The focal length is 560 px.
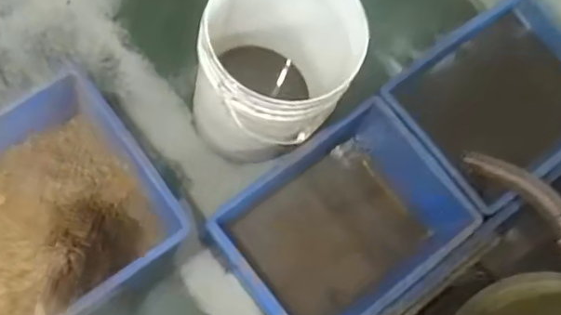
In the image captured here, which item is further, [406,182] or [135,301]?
[406,182]

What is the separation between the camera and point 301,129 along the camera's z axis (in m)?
1.22

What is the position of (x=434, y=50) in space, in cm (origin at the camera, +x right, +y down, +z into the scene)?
(33.2, -23.5, 139.6)

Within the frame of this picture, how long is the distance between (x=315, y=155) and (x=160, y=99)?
0.40 m

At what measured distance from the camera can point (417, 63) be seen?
1.35 m

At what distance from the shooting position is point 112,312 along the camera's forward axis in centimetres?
114.9

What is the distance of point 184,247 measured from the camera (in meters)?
1.30

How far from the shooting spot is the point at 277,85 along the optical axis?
4.442 ft

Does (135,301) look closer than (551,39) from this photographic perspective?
Yes

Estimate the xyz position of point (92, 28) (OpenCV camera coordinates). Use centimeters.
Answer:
(-45.4, -31.2, 133.7)

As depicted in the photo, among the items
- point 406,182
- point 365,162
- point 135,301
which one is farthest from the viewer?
point 365,162

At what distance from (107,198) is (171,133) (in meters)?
0.29

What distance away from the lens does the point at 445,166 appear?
1.30m

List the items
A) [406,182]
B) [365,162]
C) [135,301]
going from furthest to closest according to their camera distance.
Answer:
1. [365,162]
2. [406,182]
3. [135,301]

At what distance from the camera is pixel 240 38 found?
1.23 m

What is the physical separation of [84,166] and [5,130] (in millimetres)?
186

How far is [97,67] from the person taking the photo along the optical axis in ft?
4.40

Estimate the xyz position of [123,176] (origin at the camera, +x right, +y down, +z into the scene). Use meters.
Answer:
(-0.342, 0.039, 1.188)

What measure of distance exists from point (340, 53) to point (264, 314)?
1.862 feet

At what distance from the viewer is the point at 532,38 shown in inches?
60.85

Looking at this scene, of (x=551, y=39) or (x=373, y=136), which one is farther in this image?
(x=551, y=39)

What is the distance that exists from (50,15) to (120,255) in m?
0.65

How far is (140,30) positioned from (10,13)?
329 mm
